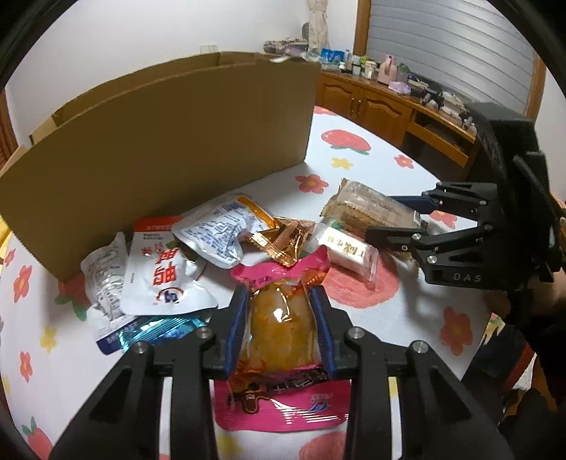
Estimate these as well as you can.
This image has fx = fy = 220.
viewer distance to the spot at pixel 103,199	11.9 centimetres
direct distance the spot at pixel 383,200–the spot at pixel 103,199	23.9 centimetres
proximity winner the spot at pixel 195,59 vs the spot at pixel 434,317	The spot at pixel 434,317
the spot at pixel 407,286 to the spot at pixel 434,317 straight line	3.7 centimetres
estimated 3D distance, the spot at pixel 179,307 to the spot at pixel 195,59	36.4 centimetres
